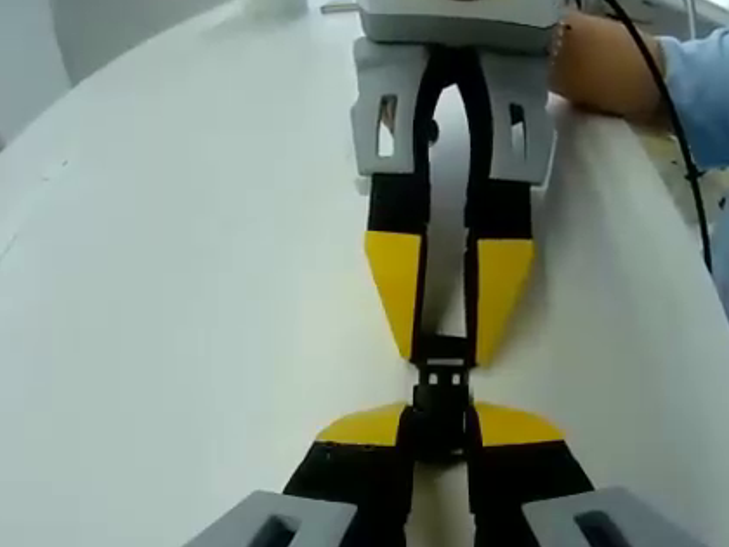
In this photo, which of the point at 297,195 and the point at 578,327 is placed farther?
the point at 297,195

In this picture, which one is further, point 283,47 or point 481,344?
point 283,47

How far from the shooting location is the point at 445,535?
0.096 metres

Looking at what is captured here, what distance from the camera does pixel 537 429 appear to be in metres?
0.085

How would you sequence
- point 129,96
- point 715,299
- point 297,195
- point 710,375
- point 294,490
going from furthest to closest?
point 129,96, point 297,195, point 715,299, point 710,375, point 294,490

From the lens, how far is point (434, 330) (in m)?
0.146

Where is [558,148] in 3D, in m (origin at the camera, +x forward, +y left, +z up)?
(0.217, -0.132, 0.085)

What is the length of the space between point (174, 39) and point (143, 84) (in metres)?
0.394

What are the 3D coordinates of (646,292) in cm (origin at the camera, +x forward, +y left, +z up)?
(13.8, -13.3, -1.3)

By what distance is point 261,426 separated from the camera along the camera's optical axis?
0.128 metres

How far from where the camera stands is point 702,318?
4.80 inches

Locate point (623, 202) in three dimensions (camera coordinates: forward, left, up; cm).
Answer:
(17.8, -15.4, 4.1)

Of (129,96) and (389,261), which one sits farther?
(129,96)

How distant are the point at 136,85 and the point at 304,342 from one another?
57.3 cm

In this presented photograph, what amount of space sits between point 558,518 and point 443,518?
6.0 cm

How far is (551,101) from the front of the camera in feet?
0.871

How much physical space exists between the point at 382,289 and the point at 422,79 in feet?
0.279

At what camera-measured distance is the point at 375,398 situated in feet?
0.430

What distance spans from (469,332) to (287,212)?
120 mm

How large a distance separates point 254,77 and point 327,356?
1.166ft

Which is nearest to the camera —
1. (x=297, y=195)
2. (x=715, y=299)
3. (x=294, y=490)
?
(x=294, y=490)

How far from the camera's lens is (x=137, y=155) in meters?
0.283

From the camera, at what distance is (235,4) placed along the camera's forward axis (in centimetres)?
97.5
